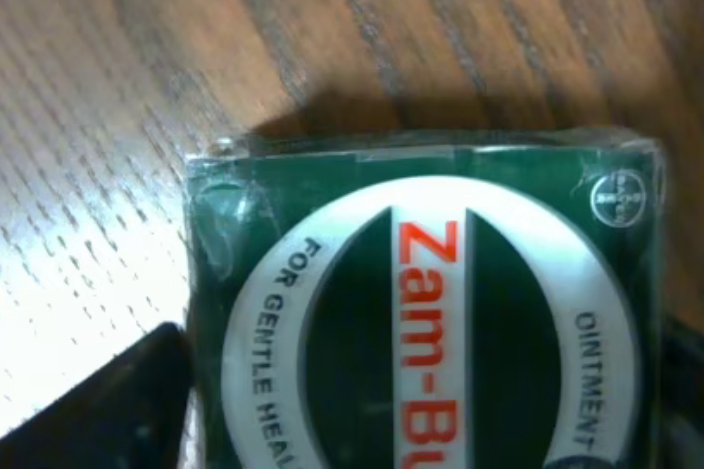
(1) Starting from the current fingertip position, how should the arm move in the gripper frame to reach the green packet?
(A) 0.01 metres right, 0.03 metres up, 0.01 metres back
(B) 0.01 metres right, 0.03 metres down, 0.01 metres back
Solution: (A) 0.01 metres right, 0.03 metres up, 0.01 metres back
